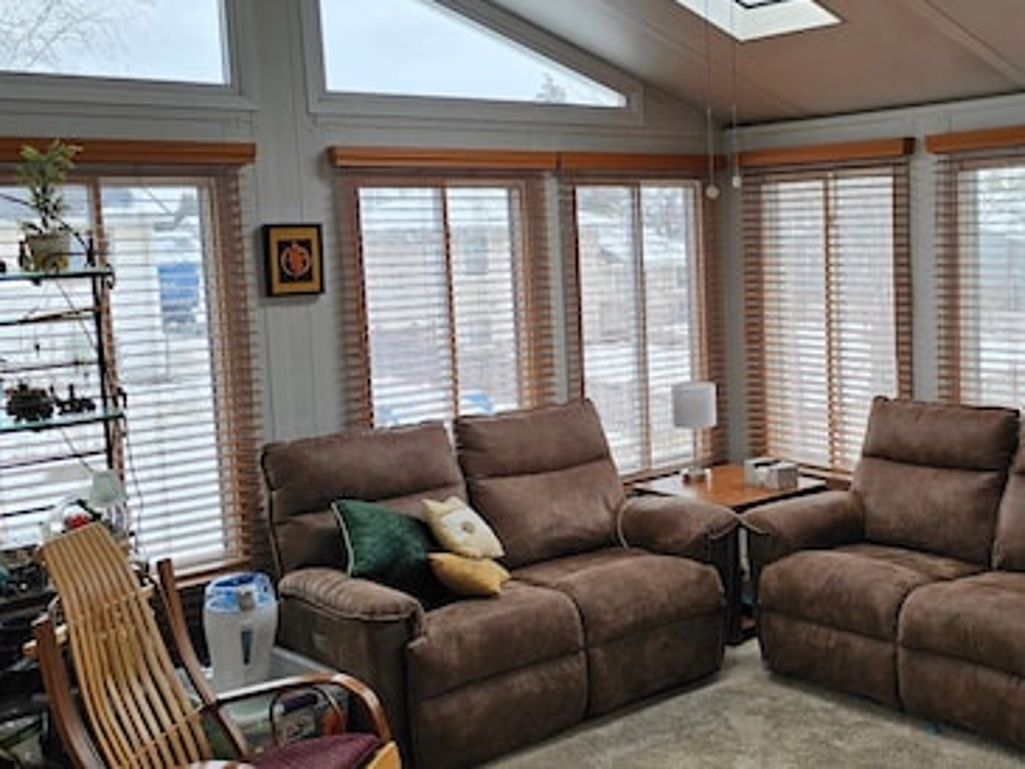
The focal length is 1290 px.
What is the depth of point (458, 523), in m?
4.59
